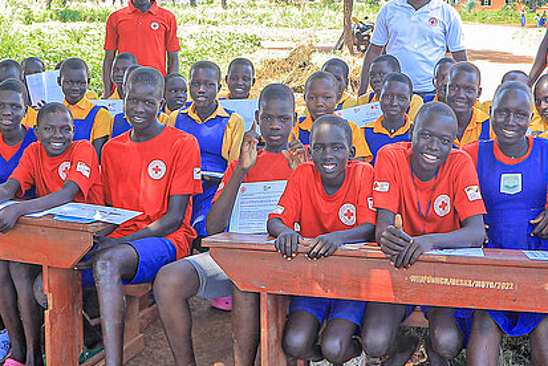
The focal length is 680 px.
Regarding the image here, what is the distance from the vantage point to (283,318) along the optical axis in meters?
3.15

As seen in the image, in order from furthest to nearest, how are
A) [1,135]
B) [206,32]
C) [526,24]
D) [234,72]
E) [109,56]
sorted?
[526,24], [206,32], [109,56], [234,72], [1,135]

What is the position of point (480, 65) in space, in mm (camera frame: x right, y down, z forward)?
(5771, -3274, 18607)

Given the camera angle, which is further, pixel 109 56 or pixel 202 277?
pixel 109 56

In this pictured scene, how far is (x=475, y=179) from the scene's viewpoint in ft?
9.90

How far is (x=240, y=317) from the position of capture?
3090 mm

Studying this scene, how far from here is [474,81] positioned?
4089mm

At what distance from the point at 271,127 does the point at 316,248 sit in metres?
1.05

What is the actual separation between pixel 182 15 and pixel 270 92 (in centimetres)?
2802

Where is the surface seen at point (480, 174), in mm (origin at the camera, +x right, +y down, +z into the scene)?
(987, -43, 3223)

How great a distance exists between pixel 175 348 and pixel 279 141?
122 cm

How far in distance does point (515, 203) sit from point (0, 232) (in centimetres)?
240

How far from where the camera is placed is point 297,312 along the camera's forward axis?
313 cm

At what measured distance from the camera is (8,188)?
3563mm

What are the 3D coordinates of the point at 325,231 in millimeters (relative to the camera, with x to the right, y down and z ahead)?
(249, 230, 3279)

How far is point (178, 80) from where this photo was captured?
498 centimetres

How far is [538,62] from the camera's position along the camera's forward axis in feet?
16.3

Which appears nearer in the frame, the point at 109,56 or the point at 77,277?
the point at 77,277

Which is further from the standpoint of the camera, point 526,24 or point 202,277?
point 526,24

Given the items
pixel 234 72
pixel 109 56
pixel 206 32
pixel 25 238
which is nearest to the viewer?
pixel 25 238

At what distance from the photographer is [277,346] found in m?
3.08

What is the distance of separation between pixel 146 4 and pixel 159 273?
339cm

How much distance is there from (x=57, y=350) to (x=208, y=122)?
5.82 ft
